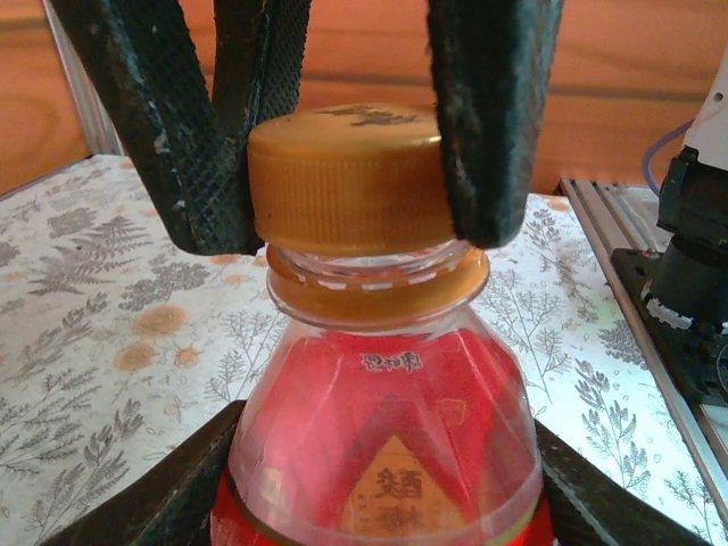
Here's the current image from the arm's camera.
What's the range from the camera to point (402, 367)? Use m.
Somewhere near 0.061 meters.

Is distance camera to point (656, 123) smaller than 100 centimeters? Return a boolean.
True

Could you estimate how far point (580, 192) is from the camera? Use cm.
Depth: 60.5 centimeters.

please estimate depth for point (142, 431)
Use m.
Somewhere near 0.275 meters.

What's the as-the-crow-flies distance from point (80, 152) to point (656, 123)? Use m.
My estimate is 0.863 meters.

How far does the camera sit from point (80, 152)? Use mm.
About 717 millimeters from the camera.

